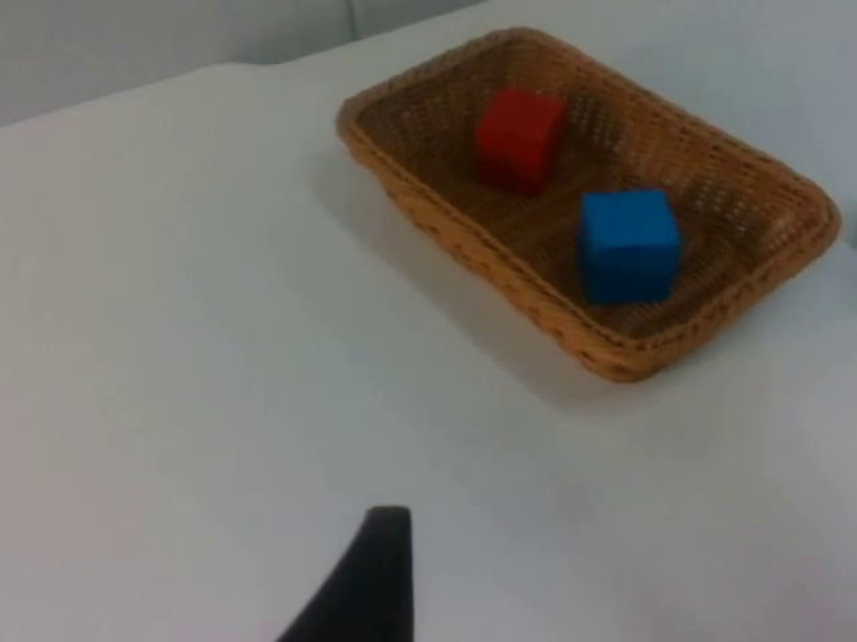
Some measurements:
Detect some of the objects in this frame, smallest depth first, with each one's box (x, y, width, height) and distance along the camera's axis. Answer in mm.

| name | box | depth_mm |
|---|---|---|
| blue cube | [577, 190, 103, 115] | 484 |
| brown wicker basket | [337, 28, 504, 353] | 536 |
| red cube | [475, 87, 90, 108] | 551 |

